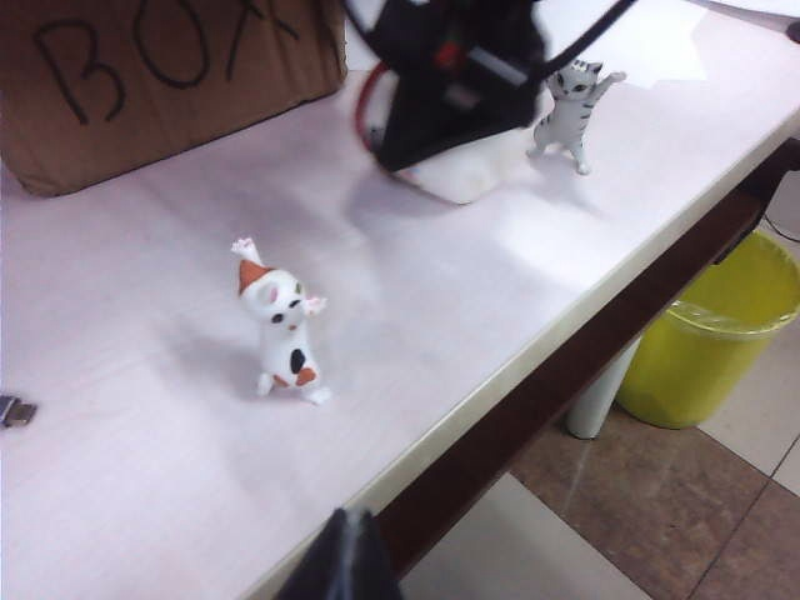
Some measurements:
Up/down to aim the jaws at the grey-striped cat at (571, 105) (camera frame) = up
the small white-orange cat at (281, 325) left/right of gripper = left
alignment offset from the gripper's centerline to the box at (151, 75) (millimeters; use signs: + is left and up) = 121, 40
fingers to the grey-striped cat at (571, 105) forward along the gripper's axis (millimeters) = 219
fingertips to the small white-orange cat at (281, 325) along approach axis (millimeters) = 88
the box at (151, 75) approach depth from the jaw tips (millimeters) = 236
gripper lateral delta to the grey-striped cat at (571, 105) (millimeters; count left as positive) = -84
